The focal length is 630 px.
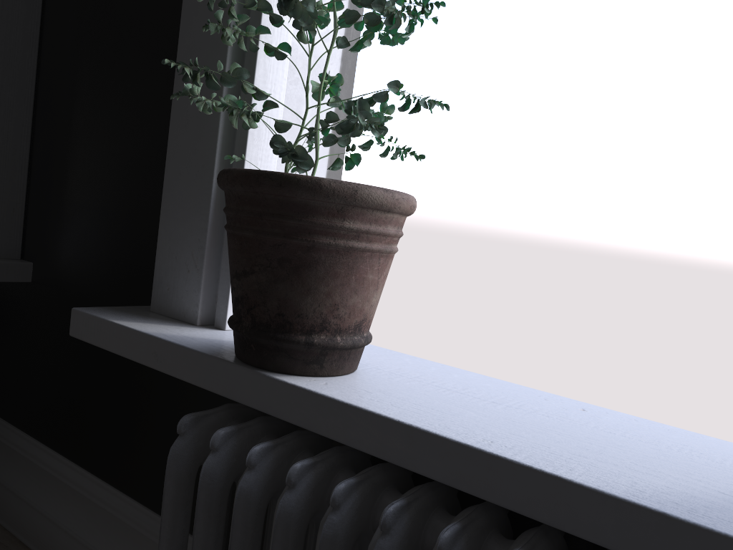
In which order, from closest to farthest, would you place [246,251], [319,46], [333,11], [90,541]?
[246,251] → [333,11] → [319,46] → [90,541]

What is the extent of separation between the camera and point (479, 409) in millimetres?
1056

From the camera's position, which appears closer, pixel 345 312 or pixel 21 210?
pixel 345 312

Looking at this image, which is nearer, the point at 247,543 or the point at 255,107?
the point at 247,543

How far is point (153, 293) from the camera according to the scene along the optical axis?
1.54 metres

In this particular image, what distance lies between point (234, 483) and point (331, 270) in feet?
2.51

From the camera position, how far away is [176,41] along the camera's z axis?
1.71 metres

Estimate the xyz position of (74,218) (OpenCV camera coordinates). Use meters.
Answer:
(-0.92, -0.22, 2.00)

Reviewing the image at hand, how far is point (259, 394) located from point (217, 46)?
791 mm

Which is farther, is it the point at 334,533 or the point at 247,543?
the point at 247,543

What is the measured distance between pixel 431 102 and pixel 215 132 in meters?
0.53

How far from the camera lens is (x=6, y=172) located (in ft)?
6.92

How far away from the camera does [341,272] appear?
3.54ft

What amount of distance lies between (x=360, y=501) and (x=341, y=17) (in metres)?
0.80

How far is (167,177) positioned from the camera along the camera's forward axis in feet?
4.94

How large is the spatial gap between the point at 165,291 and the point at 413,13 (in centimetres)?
87

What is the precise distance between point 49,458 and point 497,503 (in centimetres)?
174

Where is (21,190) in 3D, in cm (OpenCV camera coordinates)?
(-117, -33, 216)

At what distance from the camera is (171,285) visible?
1.49 m

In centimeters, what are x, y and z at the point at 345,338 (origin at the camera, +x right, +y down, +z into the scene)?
(-4, 9, 113)

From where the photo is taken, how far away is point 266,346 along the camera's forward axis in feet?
3.63

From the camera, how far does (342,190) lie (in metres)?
1.02

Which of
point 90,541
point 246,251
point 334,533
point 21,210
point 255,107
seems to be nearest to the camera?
point 334,533
